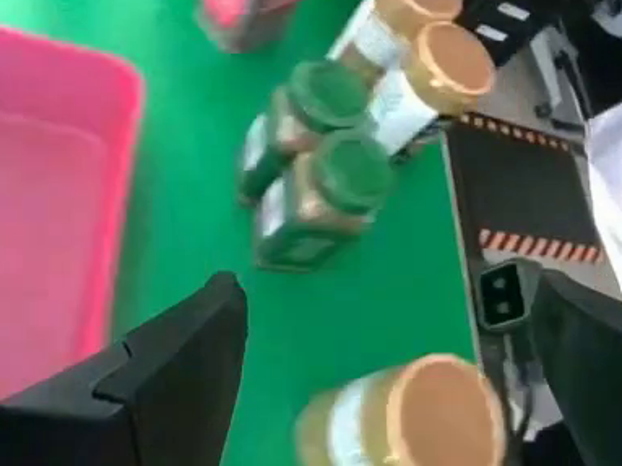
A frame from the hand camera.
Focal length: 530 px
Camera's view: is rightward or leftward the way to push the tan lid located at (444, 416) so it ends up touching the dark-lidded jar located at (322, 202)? leftward
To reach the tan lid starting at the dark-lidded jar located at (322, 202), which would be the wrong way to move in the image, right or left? left
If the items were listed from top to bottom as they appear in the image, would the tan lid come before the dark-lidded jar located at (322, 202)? no
